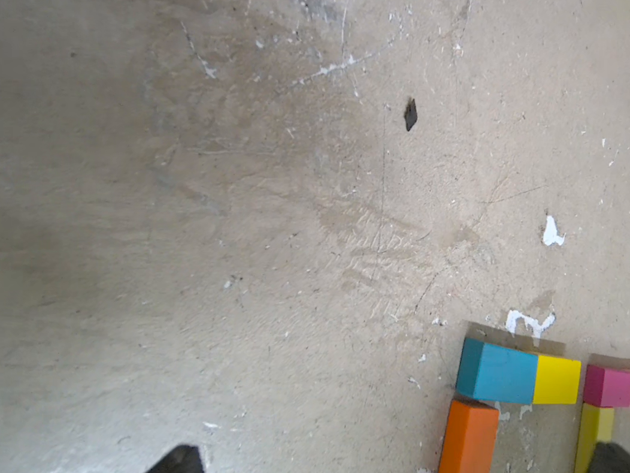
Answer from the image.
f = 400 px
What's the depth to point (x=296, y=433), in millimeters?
176 mm
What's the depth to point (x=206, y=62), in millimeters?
157 mm
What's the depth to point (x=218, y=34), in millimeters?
159 mm
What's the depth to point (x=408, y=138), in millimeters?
201 mm
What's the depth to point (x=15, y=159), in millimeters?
135 mm
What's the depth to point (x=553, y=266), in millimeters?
268 mm
